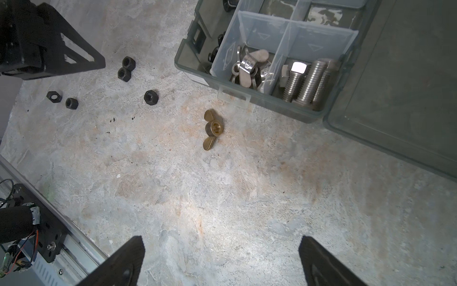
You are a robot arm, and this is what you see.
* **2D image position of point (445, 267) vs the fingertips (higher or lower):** lower
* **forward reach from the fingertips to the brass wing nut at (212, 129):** 155 mm
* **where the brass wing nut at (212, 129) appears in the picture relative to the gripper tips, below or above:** above
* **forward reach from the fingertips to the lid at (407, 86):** 129 mm
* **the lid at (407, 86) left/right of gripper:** right
